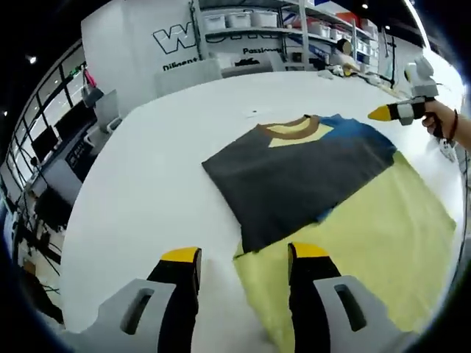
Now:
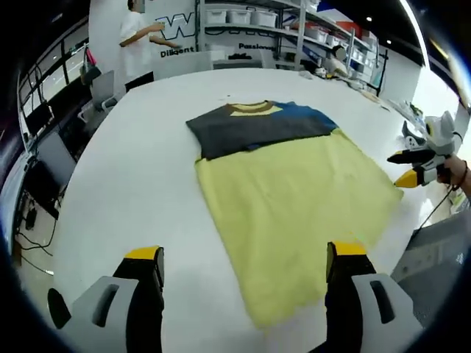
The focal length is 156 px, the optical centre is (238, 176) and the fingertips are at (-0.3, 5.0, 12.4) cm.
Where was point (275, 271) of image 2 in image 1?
out of view
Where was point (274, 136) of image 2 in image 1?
[344, 184]
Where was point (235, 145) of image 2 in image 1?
[297, 213]
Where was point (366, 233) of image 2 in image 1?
out of view
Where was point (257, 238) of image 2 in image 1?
out of view
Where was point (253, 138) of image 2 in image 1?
[320, 194]
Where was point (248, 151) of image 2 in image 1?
[317, 222]
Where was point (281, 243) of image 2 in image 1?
out of view
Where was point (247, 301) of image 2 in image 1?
out of view
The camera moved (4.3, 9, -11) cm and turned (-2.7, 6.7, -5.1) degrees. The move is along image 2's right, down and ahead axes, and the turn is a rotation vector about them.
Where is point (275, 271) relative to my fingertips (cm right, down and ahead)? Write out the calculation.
Match in image 1: out of view, so can't triangulate
Depth ≈ 13.8 cm
Right of the camera ≈ 3.8 cm
Down from the camera ≈ 9.8 cm
Offset = (right, down, depth) - fingertips = (3.8, 9.8, 13.8) - (-0.3, 5.0, 12.4) = (4.1, 4.8, 1.4) cm
Between the fingers? no
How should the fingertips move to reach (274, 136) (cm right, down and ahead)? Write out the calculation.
Match in image 1: (344, 184)
Lens distortion: too large to triangulate
Depth ≈ 28.6 cm
Right of the camera ≈ 6.7 cm
Down from the camera ≈ -7.7 cm
Offset = (right, down, depth) - fingertips = (6.7, -7.7, 28.6) - (-0.3, 5.0, 12.4) = (7.0, -12.7, 16.2) cm
Between the fingers? no
